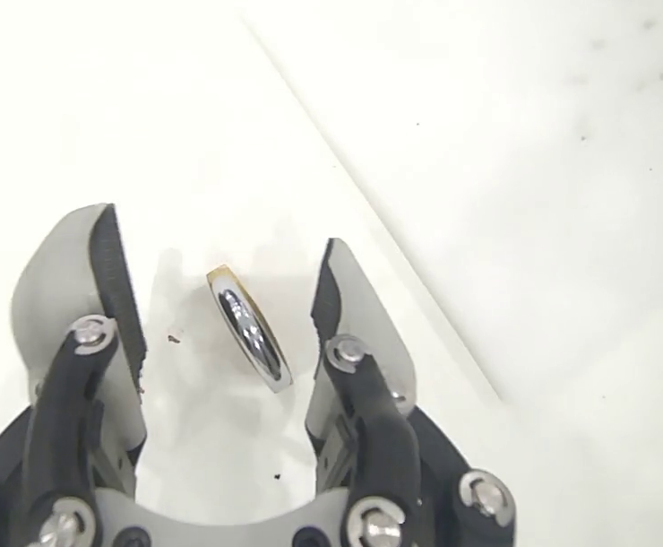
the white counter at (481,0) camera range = 198 mm
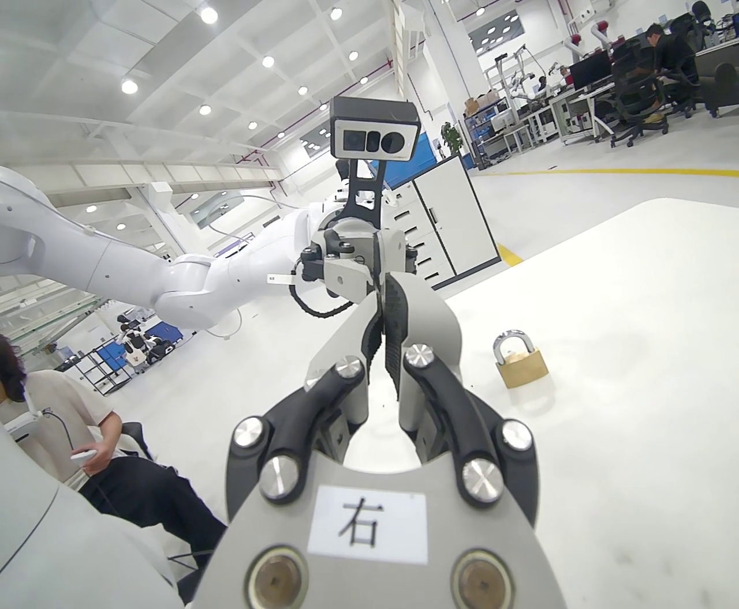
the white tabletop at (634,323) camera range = 263 mm
